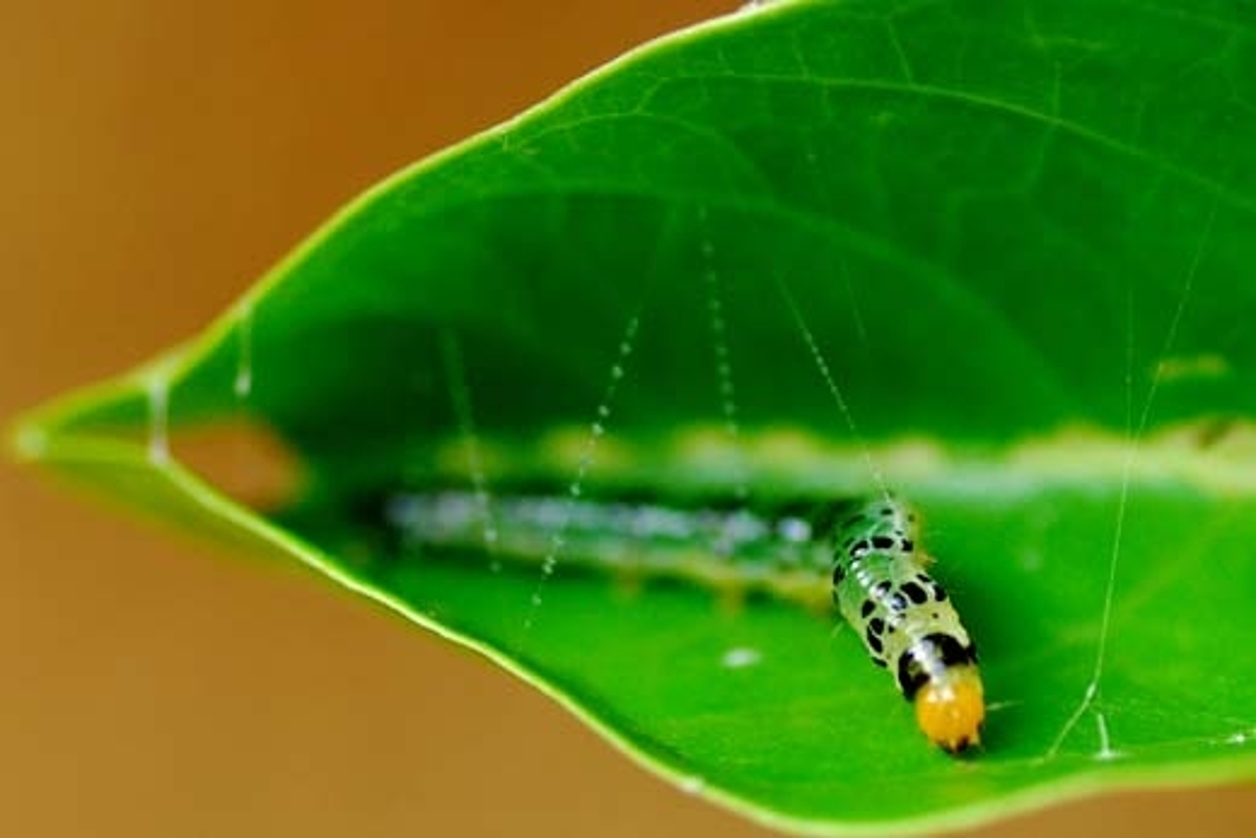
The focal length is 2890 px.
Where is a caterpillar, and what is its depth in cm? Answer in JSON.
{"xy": [752, 559], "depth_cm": 9.4}
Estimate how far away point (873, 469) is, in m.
0.09
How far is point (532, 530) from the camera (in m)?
0.10
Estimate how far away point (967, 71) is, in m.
0.07
